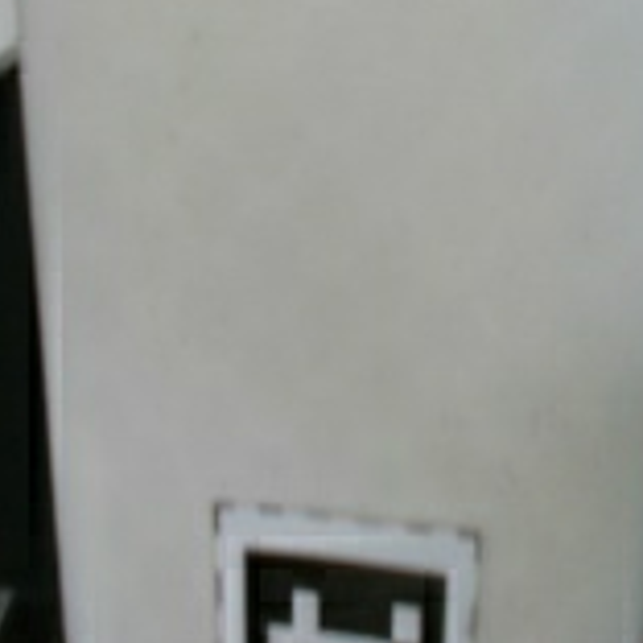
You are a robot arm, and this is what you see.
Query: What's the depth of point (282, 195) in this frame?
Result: 5.6 cm
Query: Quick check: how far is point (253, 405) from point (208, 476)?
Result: 0.7 cm
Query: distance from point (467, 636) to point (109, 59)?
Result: 3.9 cm
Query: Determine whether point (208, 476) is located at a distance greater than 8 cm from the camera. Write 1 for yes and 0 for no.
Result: 0
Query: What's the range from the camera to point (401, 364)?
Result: 6.1 cm
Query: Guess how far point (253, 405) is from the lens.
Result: 6.1 cm
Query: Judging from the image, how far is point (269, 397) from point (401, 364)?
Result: 1.3 cm
